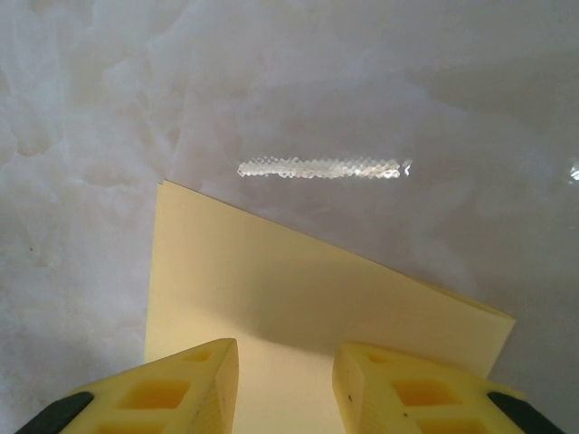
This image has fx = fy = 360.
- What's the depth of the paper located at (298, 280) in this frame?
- 91 mm
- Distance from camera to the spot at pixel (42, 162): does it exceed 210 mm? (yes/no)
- No
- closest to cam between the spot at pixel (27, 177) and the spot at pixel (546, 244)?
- The spot at pixel (546, 244)
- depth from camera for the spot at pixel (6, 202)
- 139 mm
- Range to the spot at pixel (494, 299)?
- 72 mm
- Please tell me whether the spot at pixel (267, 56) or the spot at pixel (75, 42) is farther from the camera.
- The spot at pixel (75, 42)
